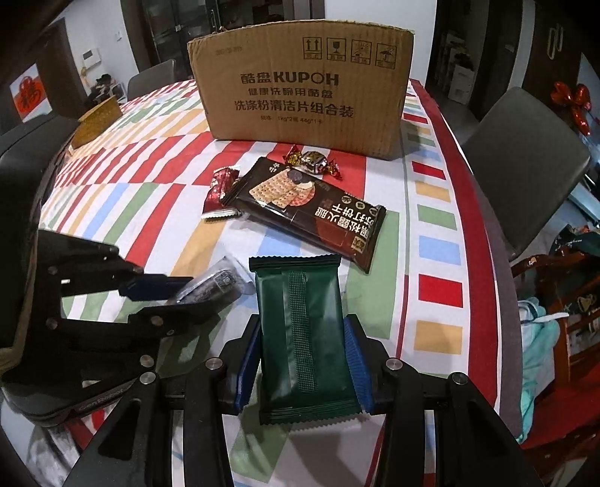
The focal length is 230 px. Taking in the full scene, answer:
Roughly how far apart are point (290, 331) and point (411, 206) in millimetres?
160

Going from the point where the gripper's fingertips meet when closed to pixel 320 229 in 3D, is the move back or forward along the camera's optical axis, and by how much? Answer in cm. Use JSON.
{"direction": "forward", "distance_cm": 3.3}

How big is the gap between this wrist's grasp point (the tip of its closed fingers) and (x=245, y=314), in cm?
4.8

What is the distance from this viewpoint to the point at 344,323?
0.115 m

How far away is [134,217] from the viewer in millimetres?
211

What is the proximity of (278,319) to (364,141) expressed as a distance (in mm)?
202

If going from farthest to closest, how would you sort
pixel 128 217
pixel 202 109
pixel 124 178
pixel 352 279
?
pixel 202 109 > pixel 124 178 > pixel 128 217 > pixel 352 279

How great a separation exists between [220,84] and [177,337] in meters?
0.256

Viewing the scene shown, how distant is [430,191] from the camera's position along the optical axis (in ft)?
0.673

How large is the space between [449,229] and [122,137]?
0.647 metres

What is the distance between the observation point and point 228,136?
0.262 m

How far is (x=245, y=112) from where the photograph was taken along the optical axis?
0.732 feet

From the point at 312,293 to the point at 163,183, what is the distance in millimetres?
238

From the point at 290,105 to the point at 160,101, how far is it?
574 millimetres

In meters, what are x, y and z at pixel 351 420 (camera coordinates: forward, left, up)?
(0.112, -0.029, -0.098)

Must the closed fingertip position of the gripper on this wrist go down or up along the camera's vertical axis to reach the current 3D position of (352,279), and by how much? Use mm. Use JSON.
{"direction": "up", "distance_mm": 21}

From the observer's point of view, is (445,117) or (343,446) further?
(445,117)

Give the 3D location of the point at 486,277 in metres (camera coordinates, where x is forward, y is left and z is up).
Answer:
(0.154, -0.160, -0.017)

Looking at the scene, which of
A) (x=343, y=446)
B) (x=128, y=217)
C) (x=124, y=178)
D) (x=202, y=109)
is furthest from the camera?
(x=202, y=109)

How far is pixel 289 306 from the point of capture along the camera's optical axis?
11.6 centimetres

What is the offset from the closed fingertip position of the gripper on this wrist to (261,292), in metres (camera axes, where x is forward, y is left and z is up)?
(-0.012, 0.023, 0.019)

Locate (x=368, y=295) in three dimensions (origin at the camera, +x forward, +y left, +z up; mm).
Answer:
(156, -46, -26)

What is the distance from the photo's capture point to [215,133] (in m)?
0.260

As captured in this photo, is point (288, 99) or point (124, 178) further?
point (124, 178)

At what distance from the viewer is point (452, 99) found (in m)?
2.183

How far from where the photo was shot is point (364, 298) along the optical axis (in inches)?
6.11

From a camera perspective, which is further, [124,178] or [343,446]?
[124,178]
